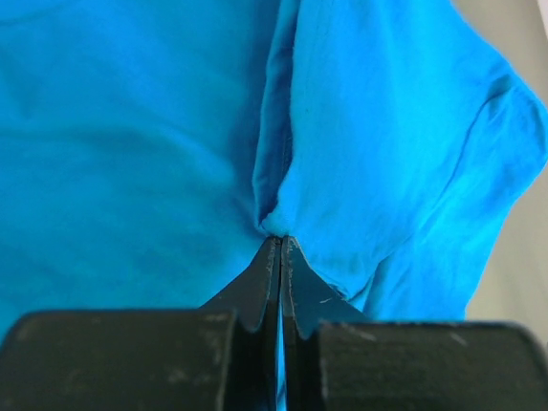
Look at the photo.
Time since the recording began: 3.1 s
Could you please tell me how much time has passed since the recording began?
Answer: It has been 3.1 seconds since the recording began.
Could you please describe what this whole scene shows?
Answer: A dark two-fingered gripper reaches in from the bottom of the view, with its tips meeting at the edge of a fold in some bright blue fabric. The fabric is loosely folded and wrinkled, and it fills most of the view. A plain beige surface is visible on the right.
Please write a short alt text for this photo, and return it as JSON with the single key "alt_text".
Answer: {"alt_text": "A dark robotic gripper with its pointed tips at a fold of bright blue fabric, with a beige surface to the right."}
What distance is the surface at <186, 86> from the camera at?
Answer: 153 millimeters
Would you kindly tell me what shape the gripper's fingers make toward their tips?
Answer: Tapered, narrowing to a point
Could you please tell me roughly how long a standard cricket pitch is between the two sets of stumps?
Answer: A standard cricket pitch is about 20 metres (22 yards) long between the stumps.
